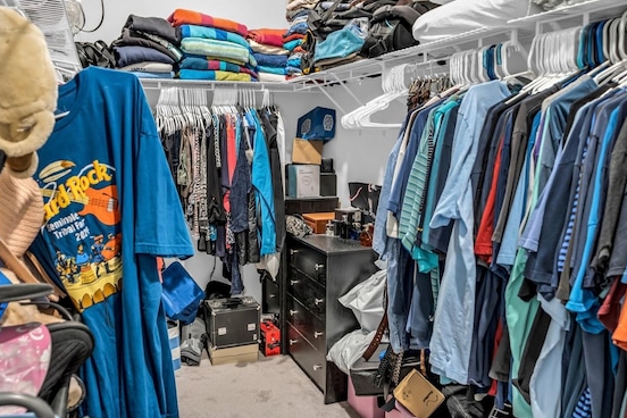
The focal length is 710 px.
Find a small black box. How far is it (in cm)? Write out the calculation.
Location: (232, 322)
Opposite edges: (206, 324), (260, 318)
Size in pixels = sqrt((260 - 206)**2 + (324 - 318)**2) = 54 px
Actual size ~ 31.5 cm
Depth = focal length * actual size / size in pixels = 710 * 31.5 / 54 = 414.2 cm
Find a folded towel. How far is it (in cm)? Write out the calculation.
Location: (206, 21)
Opposite edges: (168, 16), (248, 30)
Size in pixels = sqrt((248 - 168)**2 + (30 - 16)**2) = 81 px
Actual size ~ 45.0 cm
Depth = focal length * actual size / size in pixels = 710 * 45.0 / 81 = 394.4 cm
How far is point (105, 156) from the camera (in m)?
2.022
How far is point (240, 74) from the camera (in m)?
4.091
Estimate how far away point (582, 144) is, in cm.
214.0
